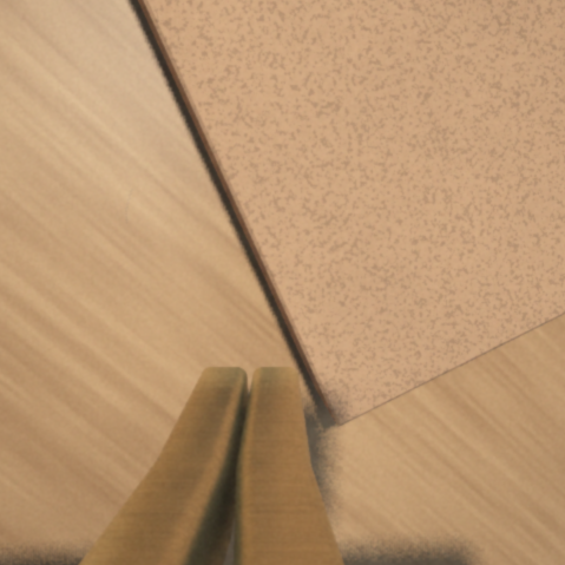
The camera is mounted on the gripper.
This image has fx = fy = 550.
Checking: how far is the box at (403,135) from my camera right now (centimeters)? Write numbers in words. Twelve centimetres.
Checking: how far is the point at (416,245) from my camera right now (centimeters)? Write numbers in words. Twelve centimetres.
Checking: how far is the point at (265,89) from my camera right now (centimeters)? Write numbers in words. Twelve centimetres.
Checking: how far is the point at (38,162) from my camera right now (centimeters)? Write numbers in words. Fourteen centimetres.
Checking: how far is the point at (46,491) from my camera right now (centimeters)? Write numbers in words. Fifteen centimetres.
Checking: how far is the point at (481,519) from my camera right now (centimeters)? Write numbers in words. Seventeen centimetres.
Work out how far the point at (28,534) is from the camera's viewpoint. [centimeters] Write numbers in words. Fifteen centimetres.
